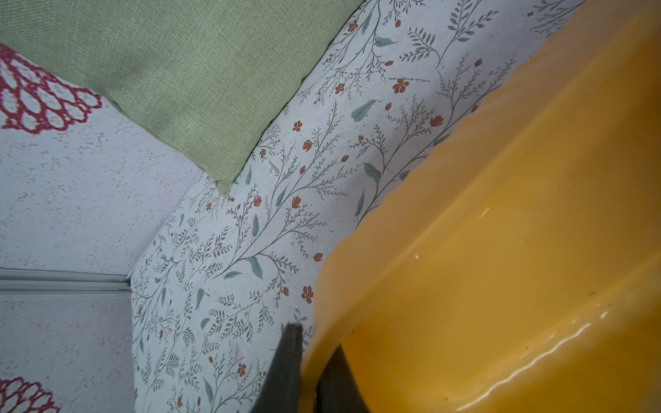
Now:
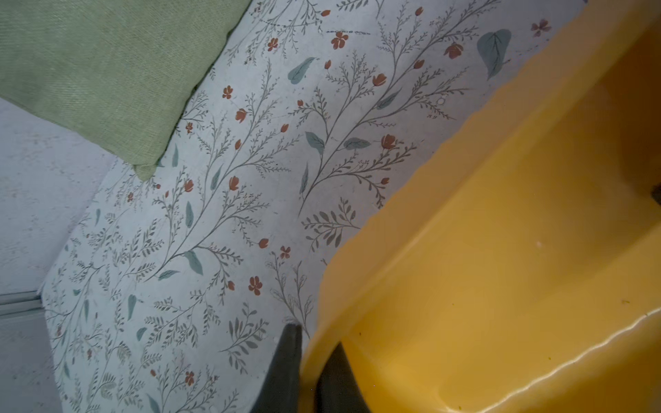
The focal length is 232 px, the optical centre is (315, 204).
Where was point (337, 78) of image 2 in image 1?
[396, 118]
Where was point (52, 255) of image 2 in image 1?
[143, 248]
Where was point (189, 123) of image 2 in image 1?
[263, 149]
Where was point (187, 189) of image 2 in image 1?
[256, 204]
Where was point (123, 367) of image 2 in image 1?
[186, 350]
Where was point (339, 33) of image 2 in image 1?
[400, 80]
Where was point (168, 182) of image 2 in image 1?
[240, 197]
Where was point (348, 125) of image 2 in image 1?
[404, 159]
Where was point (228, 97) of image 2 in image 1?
[298, 130]
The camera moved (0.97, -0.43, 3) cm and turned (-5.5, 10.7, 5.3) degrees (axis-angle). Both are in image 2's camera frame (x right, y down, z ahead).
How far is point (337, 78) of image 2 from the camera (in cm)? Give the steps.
In image 1: (396, 118)
Lens distortion: small, but non-square pixels can throw off triangulation
Depth by eye ≈ 21.9 cm
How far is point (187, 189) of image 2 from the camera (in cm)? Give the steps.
In image 1: (256, 204)
Lens distortion: small
Without the rotation = (256, 204) rotated by (5.5, -10.7, -5.3) degrees = (206, 189)
Parallax in x = 206 - 187 = 19 px
Pixels from centre = 206 - 315 = -109 px
Depth = (focal length × move right - pixels from centre × move ahead) / parallax = (232 × 0.97 - (-109) × 3) / 19 = (225.04 - (-327)) / 19 = 552.04 / 19 = 29.1 cm
